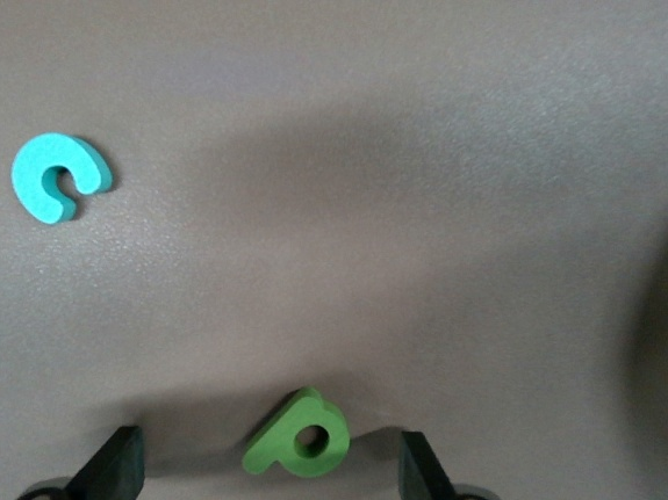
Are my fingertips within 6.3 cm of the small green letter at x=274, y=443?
Yes

